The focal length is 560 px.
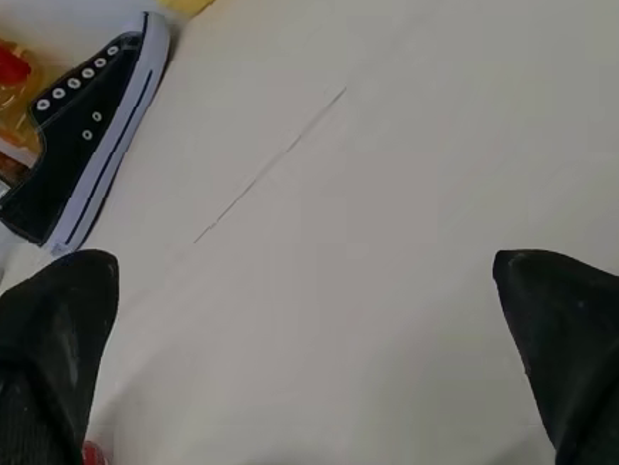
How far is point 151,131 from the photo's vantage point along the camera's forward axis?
46.8 centimetres

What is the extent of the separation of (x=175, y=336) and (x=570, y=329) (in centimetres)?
22.1

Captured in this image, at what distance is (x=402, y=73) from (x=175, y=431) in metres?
0.182

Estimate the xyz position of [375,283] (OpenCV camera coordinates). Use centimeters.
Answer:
(2.2, 1.7, 19.5)

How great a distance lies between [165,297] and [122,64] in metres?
0.296

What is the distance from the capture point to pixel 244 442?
0.655ft

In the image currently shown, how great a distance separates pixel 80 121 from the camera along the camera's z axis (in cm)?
47.6

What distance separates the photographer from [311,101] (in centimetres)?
29.1

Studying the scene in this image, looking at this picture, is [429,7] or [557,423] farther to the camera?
[429,7]

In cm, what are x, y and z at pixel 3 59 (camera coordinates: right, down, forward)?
(-29.8, -16.9, 51.6)

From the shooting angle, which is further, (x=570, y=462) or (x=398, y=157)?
(x=398, y=157)

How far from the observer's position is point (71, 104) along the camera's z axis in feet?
1.570

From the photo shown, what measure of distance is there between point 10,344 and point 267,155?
0.785 feet

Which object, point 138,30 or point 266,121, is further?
point 138,30

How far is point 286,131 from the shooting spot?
0.294m

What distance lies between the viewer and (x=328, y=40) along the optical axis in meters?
0.311

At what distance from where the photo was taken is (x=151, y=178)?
0.409 metres

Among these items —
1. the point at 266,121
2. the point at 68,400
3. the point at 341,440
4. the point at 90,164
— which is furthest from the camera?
the point at 90,164

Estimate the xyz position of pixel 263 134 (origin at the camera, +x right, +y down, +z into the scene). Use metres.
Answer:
(-0.026, -0.054, 0.313)

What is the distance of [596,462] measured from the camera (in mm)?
78

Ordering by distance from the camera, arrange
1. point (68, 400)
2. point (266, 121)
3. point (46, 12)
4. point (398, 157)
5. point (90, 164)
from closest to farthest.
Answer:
point (68, 400) → point (398, 157) → point (266, 121) → point (90, 164) → point (46, 12)

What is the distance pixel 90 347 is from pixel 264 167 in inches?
8.42

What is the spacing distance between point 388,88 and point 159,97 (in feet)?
1.007
